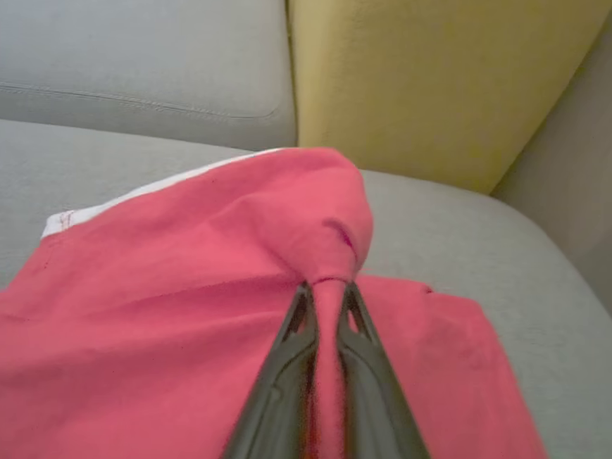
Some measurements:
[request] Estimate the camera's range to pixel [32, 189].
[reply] 27.7 centimetres from the camera.
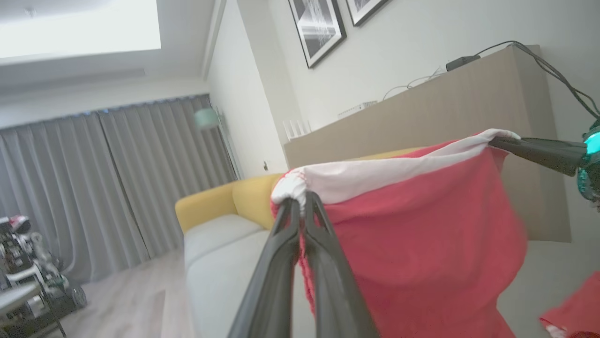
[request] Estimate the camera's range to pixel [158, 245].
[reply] 320.1 centimetres from the camera.
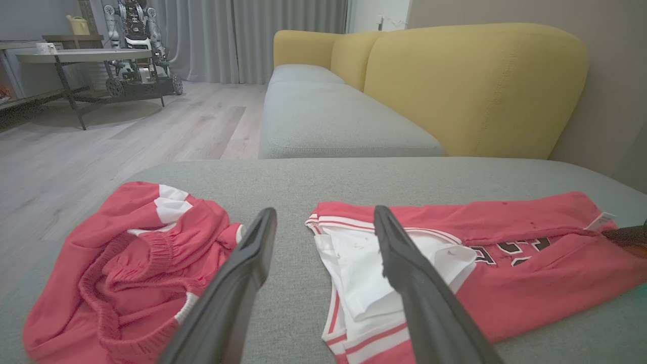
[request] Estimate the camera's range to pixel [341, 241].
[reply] 27.0 centimetres from the camera.
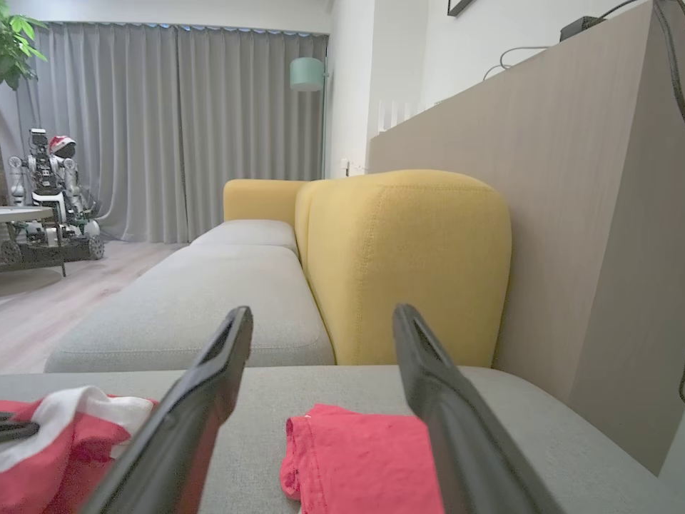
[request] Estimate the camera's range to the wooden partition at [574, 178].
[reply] 57.7 centimetres from the camera.
